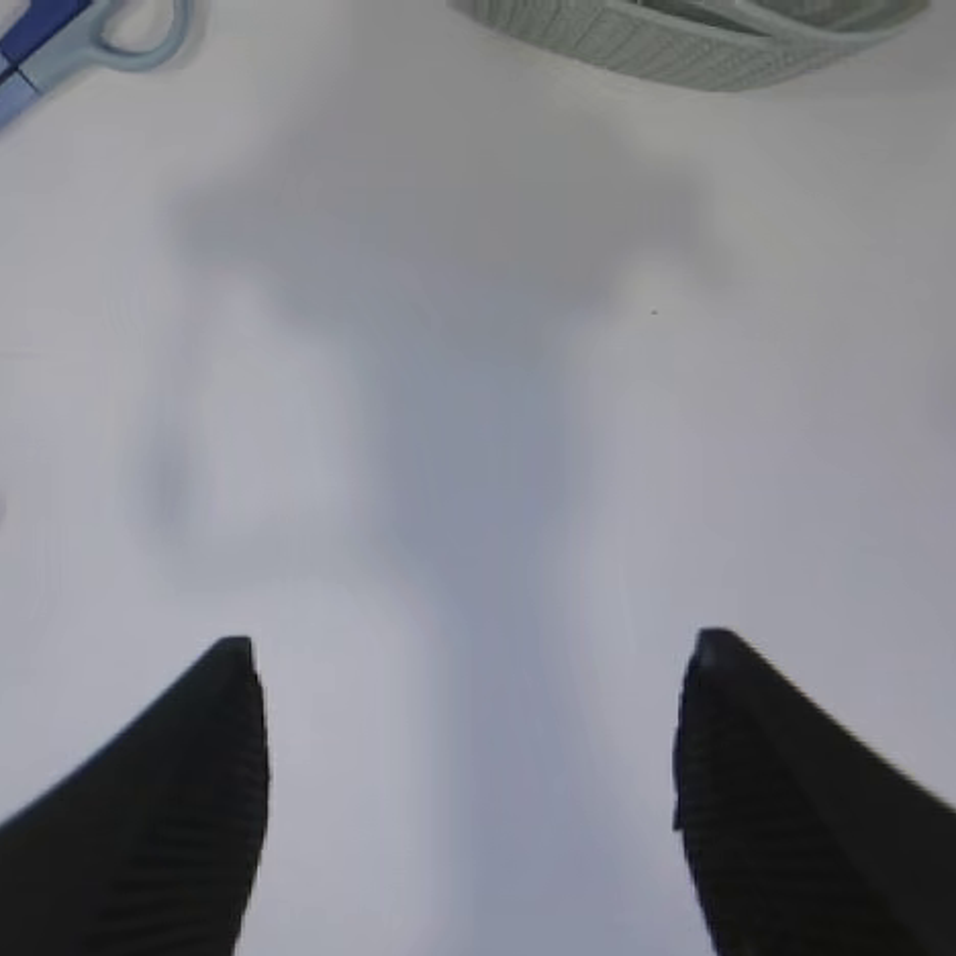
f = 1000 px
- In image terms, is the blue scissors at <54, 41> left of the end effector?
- Yep.
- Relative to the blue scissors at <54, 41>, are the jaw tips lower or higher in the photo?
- Lower.
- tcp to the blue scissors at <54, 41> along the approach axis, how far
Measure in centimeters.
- Roughly 23.3 centimeters.
